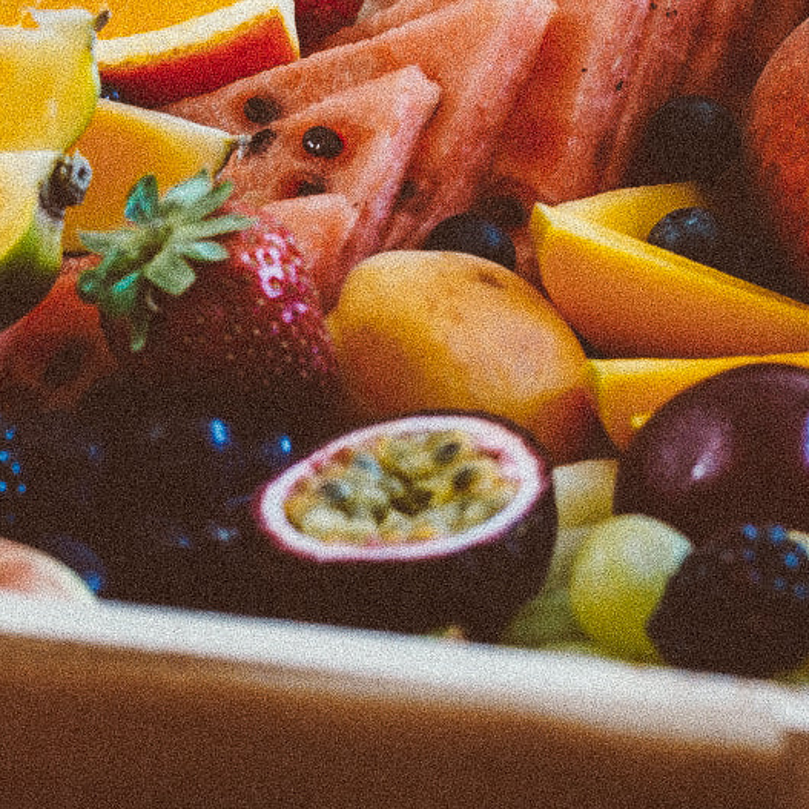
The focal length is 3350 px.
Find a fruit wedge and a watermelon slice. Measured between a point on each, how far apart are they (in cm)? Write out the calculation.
Fruit wedge: at (665, 286), depth ≈ 57.9 cm
Watermelon slice: at (436, 48), depth ≈ 61.2 cm
Difference in the image plane ≈ 5.6 cm
Depth difference = 61.2 − 57.9 = 3.3 cm
Straight-line distance = √(difference in the image plane² + depth difference²) = √(5.6² + 3.3²) = 6.5 cm
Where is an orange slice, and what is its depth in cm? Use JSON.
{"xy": [161, 8], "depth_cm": 62.5}
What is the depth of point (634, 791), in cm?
44.5
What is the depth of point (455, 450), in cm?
52.8
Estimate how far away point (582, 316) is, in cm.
58.6
